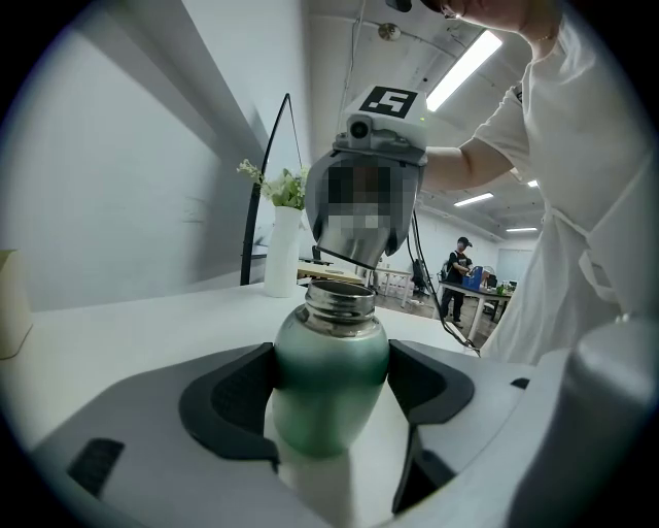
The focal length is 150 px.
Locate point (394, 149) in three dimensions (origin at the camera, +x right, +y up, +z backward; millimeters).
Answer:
(64, 114, -127)

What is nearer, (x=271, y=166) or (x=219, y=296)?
(x=219, y=296)

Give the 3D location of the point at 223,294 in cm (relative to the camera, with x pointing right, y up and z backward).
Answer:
(-26.0, -7.4, -33.3)

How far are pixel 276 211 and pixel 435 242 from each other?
583.2 cm

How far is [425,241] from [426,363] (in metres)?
5.861

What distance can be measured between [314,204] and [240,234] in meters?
1.169

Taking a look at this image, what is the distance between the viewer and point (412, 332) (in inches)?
11.76

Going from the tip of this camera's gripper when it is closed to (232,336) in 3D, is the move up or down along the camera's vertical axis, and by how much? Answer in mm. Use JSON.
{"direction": "down", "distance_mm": 53}

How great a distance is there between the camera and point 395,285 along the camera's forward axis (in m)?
4.191

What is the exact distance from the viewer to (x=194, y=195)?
0.559m

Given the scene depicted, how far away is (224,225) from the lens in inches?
33.94

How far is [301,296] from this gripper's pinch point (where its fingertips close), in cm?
34.9

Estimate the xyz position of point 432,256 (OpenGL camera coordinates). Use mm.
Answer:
(3511, 267, -4762)

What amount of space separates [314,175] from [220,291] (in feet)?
1.211

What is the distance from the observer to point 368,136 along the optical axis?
0.420ft

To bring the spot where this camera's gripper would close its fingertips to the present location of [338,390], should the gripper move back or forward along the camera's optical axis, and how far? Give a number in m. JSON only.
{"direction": "back", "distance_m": 0.034}

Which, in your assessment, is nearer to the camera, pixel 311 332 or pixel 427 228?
pixel 311 332

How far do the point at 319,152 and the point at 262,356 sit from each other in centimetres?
424.5

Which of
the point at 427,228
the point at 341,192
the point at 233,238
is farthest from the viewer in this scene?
the point at 427,228

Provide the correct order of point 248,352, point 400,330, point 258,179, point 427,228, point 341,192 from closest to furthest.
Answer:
point 248,352 → point 341,192 → point 400,330 → point 258,179 → point 427,228

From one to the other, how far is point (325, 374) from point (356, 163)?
0.177m

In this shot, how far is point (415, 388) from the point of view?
0.226 feet

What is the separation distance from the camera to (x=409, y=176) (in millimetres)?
120

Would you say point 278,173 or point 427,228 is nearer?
point 278,173

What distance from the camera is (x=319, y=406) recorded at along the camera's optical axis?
7.5cm

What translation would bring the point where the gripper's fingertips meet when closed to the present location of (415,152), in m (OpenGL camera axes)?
(0.077, 0.166, -0.015)

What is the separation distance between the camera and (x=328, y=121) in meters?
2.275
